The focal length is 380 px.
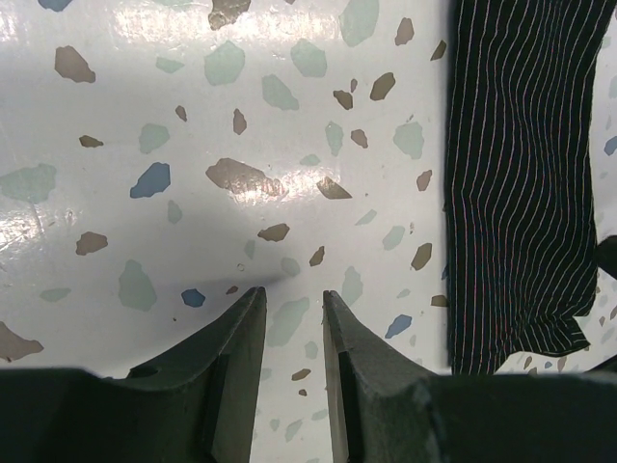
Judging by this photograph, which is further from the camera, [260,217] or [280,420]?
[280,420]

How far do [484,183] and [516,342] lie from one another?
0.12m

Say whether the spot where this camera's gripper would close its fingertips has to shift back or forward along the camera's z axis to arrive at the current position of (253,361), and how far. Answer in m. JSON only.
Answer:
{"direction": "back", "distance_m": 0.035}

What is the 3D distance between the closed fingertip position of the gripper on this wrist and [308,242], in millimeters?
28

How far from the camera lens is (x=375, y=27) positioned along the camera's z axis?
0.15 m

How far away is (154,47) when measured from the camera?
0.382ft

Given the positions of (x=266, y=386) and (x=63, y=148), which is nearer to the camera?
(x=63, y=148)

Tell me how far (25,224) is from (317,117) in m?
0.11

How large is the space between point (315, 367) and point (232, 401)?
0.11 metres

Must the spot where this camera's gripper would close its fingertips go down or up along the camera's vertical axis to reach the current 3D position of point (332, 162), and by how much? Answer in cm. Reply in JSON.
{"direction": "up", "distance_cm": 5.5}

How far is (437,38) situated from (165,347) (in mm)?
173

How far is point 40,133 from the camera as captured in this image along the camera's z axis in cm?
11.1

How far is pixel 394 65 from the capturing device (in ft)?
0.51

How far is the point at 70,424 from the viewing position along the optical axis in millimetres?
34

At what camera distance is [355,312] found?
19.3 centimetres

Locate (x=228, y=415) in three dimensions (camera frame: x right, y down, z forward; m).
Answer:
(-0.019, 0.039, 0.081)

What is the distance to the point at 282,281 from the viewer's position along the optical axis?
167 millimetres

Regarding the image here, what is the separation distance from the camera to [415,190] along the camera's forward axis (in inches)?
7.23

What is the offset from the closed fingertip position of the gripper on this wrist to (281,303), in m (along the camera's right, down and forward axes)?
(-0.007, 0.007, 0.023)

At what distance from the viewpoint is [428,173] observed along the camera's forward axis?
183 millimetres

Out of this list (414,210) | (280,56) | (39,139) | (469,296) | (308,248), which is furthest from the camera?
(469,296)

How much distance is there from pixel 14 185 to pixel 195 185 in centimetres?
5.3

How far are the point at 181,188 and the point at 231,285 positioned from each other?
1.79 inches

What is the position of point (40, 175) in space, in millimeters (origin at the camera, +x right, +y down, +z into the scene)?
(-84, -18, 114)

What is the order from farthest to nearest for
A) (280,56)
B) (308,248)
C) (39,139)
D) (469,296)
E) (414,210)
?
(469,296), (414,210), (308,248), (280,56), (39,139)

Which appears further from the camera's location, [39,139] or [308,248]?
[308,248]

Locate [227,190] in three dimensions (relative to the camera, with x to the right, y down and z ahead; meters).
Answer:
(-0.033, -0.017, 0.142)
